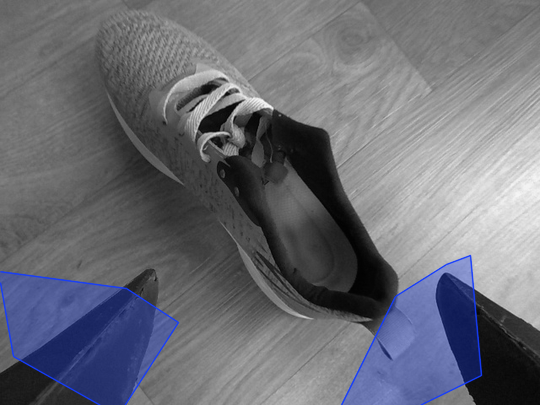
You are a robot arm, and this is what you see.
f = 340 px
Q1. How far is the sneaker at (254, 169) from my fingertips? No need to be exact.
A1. Estimated at 83 millimeters.

